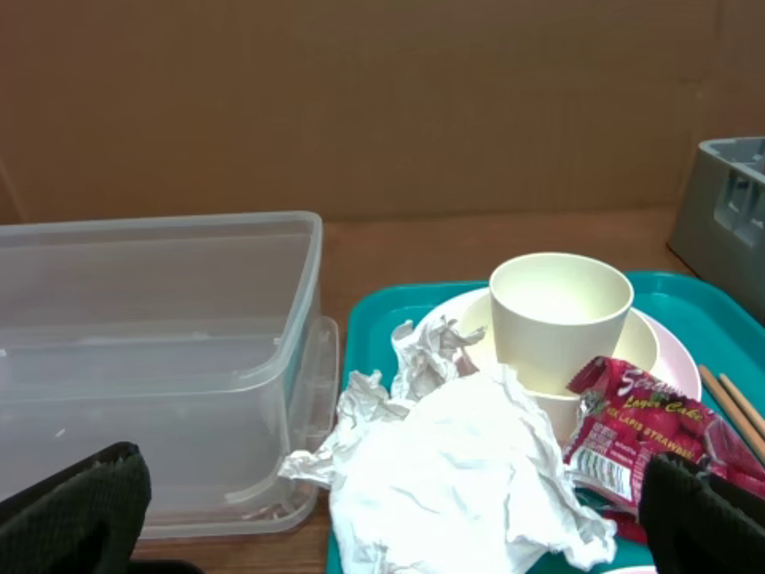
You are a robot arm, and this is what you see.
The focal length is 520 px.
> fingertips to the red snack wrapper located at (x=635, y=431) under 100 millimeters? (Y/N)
N
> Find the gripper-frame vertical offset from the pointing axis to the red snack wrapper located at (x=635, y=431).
down: 107 millimeters
